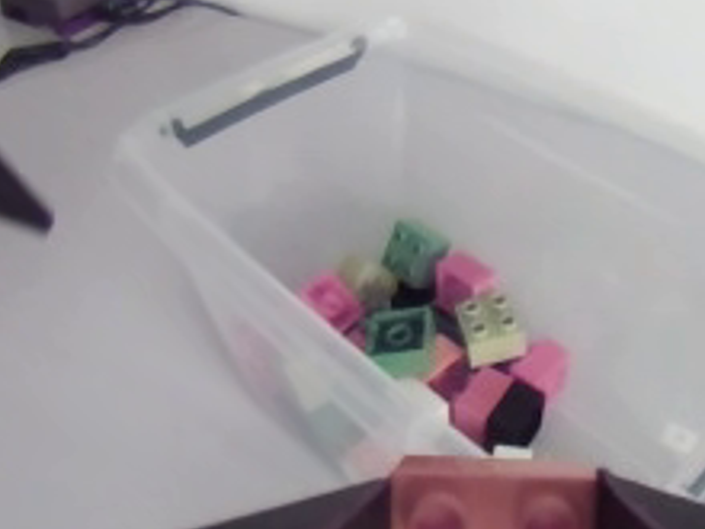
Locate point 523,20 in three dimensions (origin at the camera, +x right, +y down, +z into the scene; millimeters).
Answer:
(146, -220, 615)

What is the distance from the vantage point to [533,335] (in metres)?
0.420

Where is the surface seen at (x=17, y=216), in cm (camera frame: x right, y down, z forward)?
(-10.1, -1.5, 20.3)

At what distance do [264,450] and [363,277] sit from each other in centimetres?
11.5

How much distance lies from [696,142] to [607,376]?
0.158 metres

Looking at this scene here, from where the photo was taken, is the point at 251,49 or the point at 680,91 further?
the point at 251,49

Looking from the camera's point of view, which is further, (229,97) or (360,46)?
(360,46)

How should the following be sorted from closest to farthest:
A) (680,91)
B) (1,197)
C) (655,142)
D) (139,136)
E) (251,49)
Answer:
(1,197)
(655,142)
(139,136)
(680,91)
(251,49)

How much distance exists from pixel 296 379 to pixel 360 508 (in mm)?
254

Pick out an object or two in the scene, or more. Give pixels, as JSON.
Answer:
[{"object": "clear plastic container", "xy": [610, 197]}]

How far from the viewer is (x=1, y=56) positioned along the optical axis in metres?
0.901

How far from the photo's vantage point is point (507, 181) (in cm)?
37.5

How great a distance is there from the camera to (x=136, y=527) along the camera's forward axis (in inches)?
14.63

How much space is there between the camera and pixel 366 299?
0.430 metres

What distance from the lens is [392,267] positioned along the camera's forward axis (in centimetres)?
44.0

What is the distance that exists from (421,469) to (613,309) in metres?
0.288

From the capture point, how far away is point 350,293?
0.424m

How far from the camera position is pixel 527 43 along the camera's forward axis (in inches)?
24.66
